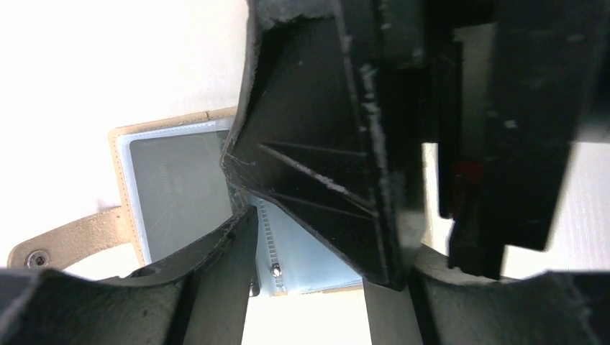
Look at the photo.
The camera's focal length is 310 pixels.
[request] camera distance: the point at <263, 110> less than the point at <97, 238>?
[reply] Yes
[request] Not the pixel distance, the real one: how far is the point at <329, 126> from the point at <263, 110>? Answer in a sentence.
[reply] distance from the point at <329, 126> to the point at <263, 110> is roughly 0.9 in
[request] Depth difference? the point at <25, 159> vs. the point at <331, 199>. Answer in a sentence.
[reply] Depth-wise, the point at <25, 159> exceeds the point at <331, 199> by 3.8 in.
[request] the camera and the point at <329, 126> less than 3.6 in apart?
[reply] Yes
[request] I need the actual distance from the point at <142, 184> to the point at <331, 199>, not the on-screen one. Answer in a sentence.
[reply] The Euclidean distance from the point at <142, 184> to the point at <331, 199> measures 4.6 in.
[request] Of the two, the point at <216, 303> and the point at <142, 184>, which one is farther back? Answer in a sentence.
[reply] Depth comparison of the point at <216, 303> and the point at <142, 184>: the farther is the point at <142, 184>.
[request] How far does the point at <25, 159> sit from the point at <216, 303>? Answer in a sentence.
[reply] As the crow flies, the point at <216, 303> to the point at <25, 159> is 6.7 in.
